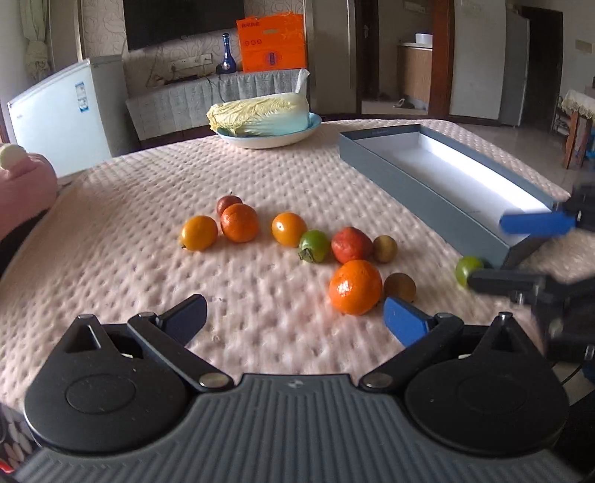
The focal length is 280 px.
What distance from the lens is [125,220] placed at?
12.50 inches

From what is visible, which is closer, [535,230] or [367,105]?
[535,230]

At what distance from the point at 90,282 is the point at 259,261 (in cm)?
18.6

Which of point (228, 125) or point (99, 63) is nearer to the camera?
point (228, 125)

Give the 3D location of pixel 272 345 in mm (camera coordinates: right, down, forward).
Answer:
(-17, 76, 177)

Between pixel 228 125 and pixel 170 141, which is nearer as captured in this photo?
pixel 228 125

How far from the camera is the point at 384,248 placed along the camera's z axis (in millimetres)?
227

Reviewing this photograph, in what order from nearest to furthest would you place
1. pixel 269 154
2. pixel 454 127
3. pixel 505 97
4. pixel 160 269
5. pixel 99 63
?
pixel 160 269, pixel 269 154, pixel 454 127, pixel 99 63, pixel 505 97

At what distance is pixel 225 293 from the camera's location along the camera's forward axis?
0.717 feet

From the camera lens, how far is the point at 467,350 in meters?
0.077

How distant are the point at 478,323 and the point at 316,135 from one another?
0.445m

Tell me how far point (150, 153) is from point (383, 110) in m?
2.620

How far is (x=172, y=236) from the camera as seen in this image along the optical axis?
284 mm

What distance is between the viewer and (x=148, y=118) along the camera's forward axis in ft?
5.106

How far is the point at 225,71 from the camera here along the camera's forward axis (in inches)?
66.11

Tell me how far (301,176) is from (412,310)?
29.4 centimetres

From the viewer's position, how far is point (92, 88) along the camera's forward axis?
1.144m

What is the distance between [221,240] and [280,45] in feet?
5.391

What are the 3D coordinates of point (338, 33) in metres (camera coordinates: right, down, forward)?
(0.328, -1.558, 1.735)

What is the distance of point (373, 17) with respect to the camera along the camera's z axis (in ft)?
8.406

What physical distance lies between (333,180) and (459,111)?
277.0 centimetres

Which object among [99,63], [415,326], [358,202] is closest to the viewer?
[415,326]

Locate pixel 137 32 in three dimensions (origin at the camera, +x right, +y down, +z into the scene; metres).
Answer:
(-1.185, -1.491, 1.395)
